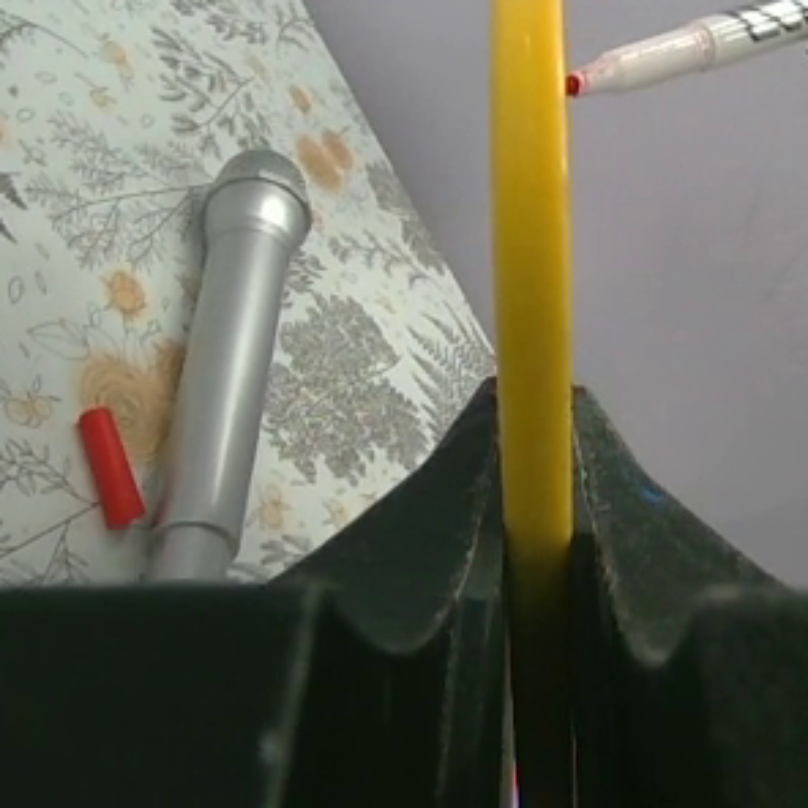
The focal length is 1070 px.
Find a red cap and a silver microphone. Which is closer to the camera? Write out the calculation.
Red cap: at (110, 470), depth ≈ 35.9 cm
Silver microphone: at (233, 350), depth ≈ 41.7 cm
Comparison: 35.9 < 41.7
Closer to the camera: red cap
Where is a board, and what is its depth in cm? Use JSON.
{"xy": [533, 105], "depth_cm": 8.7}
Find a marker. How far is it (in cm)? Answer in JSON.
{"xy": [727, 45], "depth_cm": 20.0}
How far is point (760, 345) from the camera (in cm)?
74.4
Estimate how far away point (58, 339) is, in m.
0.379
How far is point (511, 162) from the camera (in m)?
0.088
